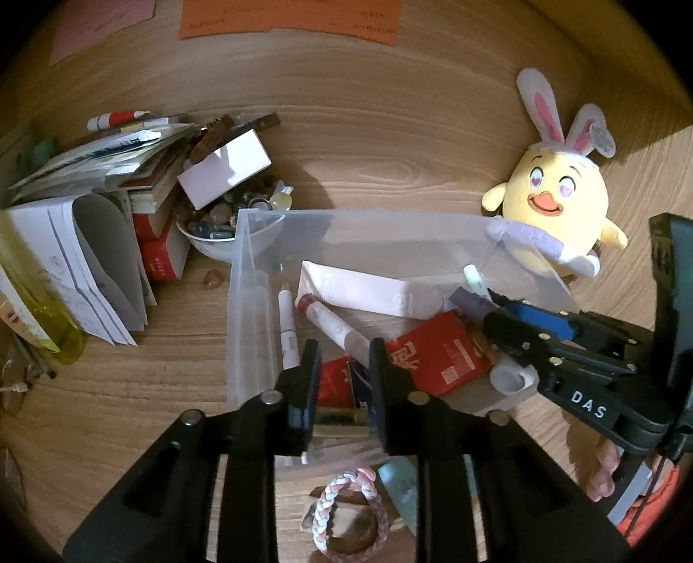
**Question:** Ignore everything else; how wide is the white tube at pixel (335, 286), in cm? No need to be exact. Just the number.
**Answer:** 3

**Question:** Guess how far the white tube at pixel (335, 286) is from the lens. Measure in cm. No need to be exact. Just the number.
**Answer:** 21

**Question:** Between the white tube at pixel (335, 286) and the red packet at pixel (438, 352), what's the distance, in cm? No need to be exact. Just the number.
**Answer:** 9

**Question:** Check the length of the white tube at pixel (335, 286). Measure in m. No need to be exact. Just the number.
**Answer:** 0.12

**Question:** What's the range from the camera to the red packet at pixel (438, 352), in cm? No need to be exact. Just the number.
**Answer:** 18

